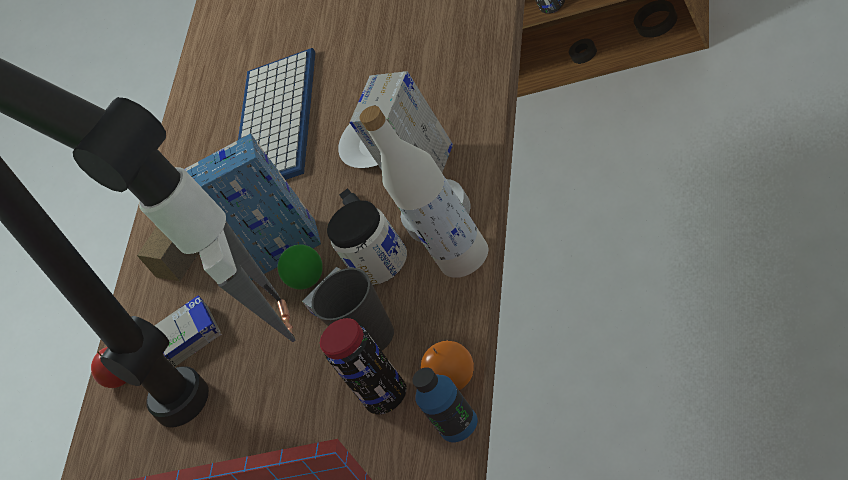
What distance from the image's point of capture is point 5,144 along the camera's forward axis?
4.683 meters

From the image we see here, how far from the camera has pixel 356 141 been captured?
8.559ft

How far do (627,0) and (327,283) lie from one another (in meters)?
1.784

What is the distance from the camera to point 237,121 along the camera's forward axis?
2.801 m

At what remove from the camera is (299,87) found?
2755 millimetres

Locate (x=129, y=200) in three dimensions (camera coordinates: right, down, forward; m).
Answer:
(-0.762, -0.102, 4.235)

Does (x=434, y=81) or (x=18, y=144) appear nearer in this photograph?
(x=434, y=81)

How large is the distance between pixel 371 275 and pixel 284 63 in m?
0.607

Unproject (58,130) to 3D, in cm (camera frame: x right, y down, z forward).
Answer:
(-38.3, -11.5, 171.3)

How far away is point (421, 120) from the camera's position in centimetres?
243.1

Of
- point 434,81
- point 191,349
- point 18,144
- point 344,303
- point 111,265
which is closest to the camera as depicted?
point 344,303

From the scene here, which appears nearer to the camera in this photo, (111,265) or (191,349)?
(191,349)

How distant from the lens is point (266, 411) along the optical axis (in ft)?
7.582

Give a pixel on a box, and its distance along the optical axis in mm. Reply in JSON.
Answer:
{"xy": [188, 330], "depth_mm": 2454}

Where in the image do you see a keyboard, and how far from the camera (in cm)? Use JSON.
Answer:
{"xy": [280, 110], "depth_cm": 273.6}

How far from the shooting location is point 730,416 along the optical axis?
2969 millimetres

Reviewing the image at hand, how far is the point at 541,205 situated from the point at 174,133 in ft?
3.209

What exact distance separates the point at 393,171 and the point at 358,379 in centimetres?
28.0

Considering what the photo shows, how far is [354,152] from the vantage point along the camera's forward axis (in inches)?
101.93
